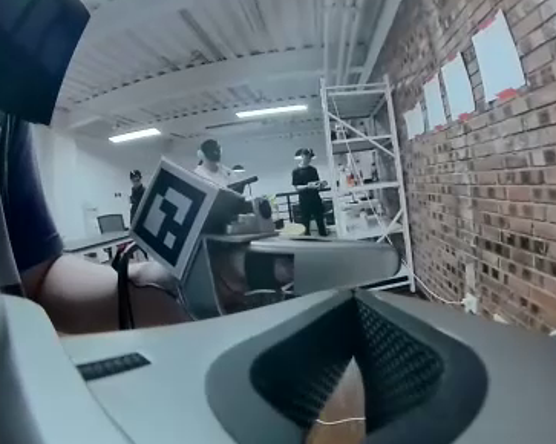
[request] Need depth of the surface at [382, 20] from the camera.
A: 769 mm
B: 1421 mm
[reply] B
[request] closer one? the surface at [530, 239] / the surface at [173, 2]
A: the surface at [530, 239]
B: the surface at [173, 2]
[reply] A
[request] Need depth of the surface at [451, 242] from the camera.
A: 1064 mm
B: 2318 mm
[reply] A
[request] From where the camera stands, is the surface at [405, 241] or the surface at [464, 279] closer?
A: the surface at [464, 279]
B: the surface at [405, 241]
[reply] A
